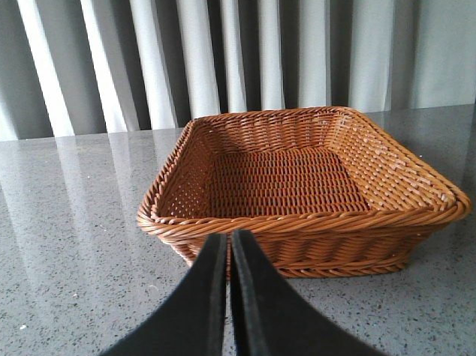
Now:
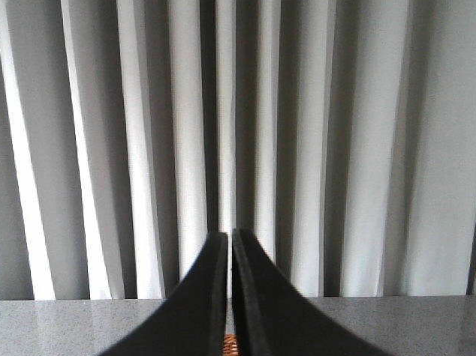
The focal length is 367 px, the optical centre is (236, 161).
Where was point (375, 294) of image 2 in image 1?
[382, 108]
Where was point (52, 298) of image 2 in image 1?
[72, 134]
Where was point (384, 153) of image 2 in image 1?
out of view
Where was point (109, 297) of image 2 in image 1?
[124, 129]
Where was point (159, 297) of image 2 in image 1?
[172, 126]
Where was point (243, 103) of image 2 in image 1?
out of view
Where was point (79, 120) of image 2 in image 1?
out of view
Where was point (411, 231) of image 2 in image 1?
[419, 40]
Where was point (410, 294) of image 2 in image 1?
[418, 106]
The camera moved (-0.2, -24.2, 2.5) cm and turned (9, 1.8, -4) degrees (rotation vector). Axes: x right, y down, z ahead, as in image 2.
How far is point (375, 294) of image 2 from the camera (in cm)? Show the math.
In image 1: (382, 108)
Lens distortion: small
Corrected for the turn = (382, 108) rotated by (-9, -1.8, 4) degrees = (369, 176)
Parallax in y = 176 - 294 = -118 px
Pixels from centre = 176 - 161 = 15 px
Depth = (focal length * move down - pixels from centre * move ahead) / parallax = (367 * (-24.2) - 15 * 2.5) / (-118) = (-8881.4 - 37.5) / (-118) = -8918.9 / (-118) = 75.6 cm
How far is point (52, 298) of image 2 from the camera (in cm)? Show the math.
In image 1: (72, 134)
Lens distortion: small
Corrected for the turn = (72, 134) rotated by (-9, -1.8, 4) degrees = (59, 180)
Parallax in y = 180 - 298 = -118 px
Pixels from centre = 180 - 161 = 19 px
Depth = (focal length * move down - pixels from centre * move ahead) / parallax = (367 * (-24.2) - 19 * 2.5) / (-118) = (-8881.4 - 47.5) / (-118) = -8928.9 / (-118) = 75.7 cm
